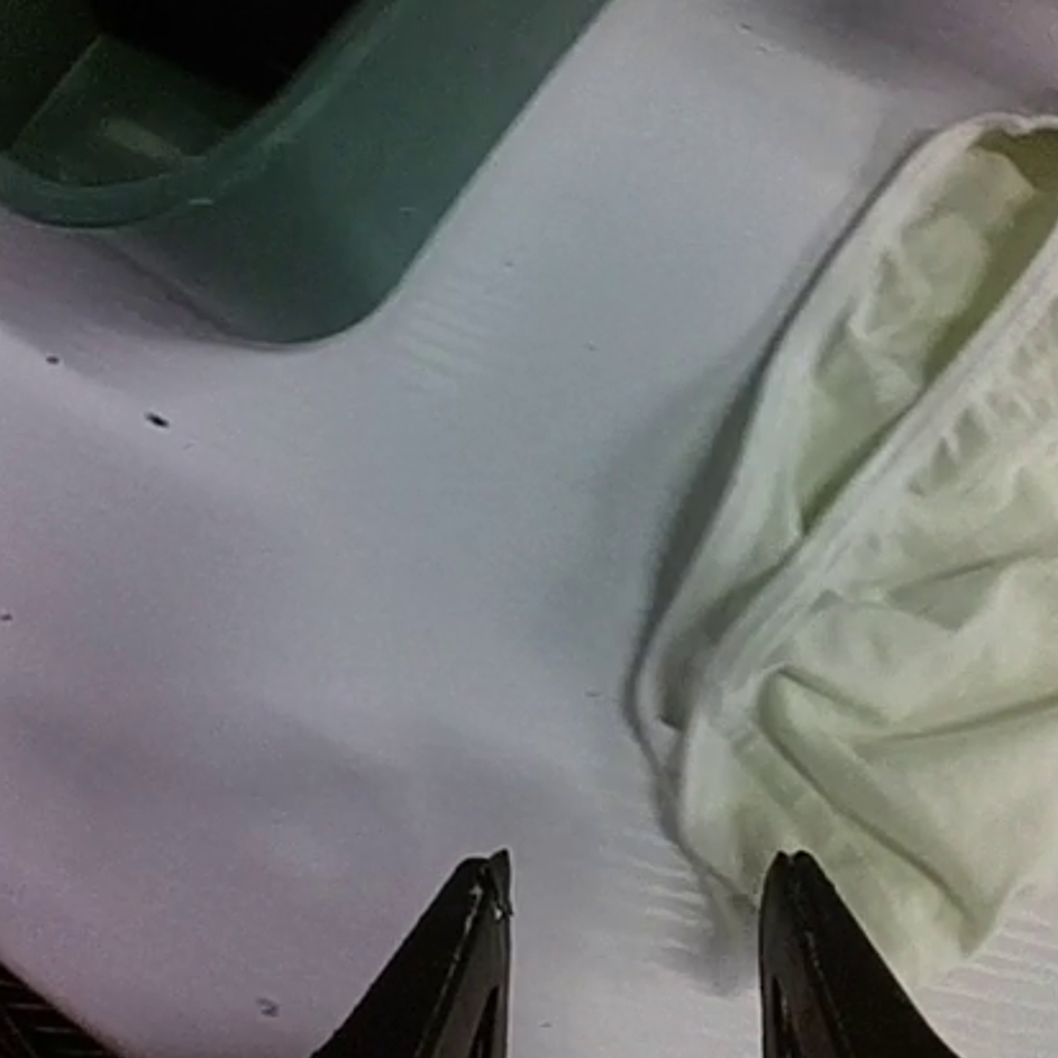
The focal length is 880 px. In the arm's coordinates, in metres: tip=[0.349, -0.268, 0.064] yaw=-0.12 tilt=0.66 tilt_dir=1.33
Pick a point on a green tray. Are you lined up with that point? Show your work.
Green tray: pixel (242, 65)
Where the gripper would land if lowered straight down: (603, 802)
Offset right in the picture ≈ -0.080 m
Offset up in the picture ≈ 0.144 m
Picture right, in the arm's axes = (cos(yaw), sin(yaw)) = (cos(-0.12), sin(-0.12)) = (0.993, -0.120)
Picture up, in the arm's axes = (-sin(yaw), cos(yaw)) = (0.120, 0.993)
Move = offset right × picture right + offset up × picture up = -0.080 × (0.993, -0.120) + 0.144 × (0.120, 0.993) = (-0.062, 0.153) m
Goal = tip + move = (0.349, -0.268) + (-0.062, 0.153) = (0.287, -0.115) m
Distance to move = √((-0.062)² + 0.153²) = 0.165 m
Lined up (within 0.02 m)? 0.165 ≥ 0.02, so no
